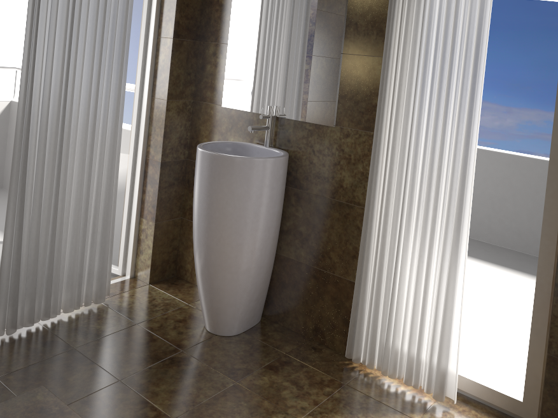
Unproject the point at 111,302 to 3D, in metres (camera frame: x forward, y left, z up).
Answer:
(3.15, 0.88, -0.47)

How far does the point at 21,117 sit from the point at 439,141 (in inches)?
72.3

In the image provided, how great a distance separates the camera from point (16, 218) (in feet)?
8.49

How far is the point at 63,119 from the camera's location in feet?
8.56

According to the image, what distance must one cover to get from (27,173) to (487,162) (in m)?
3.70

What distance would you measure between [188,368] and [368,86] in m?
1.47

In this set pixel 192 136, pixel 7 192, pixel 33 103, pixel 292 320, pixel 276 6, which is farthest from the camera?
pixel 7 192

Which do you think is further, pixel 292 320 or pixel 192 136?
pixel 192 136

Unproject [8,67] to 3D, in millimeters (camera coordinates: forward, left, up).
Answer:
(4801, 2401, 1235)

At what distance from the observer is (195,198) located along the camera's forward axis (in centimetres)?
275

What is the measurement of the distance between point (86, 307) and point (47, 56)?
1321mm

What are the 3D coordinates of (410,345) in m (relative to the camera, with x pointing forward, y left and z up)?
(2.55, -0.57, -0.57)

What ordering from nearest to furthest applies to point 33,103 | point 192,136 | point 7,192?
point 33,103 < point 192,136 < point 7,192

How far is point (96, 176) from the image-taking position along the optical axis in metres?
2.88

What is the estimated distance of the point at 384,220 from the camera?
253 cm

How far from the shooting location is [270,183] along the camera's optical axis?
2.65 meters

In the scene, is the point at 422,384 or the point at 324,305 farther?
the point at 324,305

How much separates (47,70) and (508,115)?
15.8 metres

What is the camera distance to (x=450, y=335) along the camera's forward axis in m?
2.44

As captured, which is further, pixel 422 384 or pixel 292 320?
pixel 292 320

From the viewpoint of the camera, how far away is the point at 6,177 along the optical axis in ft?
16.6

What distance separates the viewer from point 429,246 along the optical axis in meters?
2.43

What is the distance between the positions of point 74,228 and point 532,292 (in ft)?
9.71
